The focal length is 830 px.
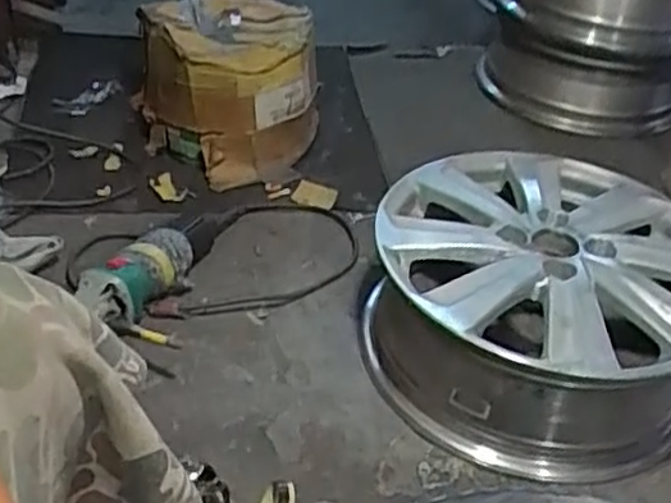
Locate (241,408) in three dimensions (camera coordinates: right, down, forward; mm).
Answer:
(-104, 173, 907)

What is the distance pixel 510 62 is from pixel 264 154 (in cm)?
53.0

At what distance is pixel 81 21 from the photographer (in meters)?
1.62

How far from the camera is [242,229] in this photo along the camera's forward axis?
1146 mm

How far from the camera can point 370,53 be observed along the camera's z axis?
5.215 ft

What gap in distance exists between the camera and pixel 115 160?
1.26 meters

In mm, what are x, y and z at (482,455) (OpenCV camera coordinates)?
(158, 219, 894)

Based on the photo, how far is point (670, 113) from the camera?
1.51 m

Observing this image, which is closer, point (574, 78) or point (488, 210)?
point (488, 210)

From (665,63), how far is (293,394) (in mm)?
920

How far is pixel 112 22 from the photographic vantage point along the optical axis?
1.60 metres

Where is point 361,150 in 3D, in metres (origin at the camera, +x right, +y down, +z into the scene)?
(0.042, -0.162, 1.325)

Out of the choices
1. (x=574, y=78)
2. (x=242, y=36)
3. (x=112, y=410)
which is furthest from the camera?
(x=574, y=78)

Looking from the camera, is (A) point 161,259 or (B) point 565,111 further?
(B) point 565,111

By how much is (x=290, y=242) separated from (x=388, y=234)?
26.7 centimetres

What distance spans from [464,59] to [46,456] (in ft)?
4.71

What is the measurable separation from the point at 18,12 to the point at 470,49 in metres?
0.92

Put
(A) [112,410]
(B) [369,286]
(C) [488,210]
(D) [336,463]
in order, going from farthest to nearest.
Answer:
1. (B) [369,286]
2. (C) [488,210]
3. (D) [336,463]
4. (A) [112,410]

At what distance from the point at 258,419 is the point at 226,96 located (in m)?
0.50

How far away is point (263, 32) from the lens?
125.1 centimetres

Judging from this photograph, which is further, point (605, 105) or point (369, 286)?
point (605, 105)

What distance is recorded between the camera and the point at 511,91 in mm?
1521

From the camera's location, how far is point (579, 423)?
0.88m
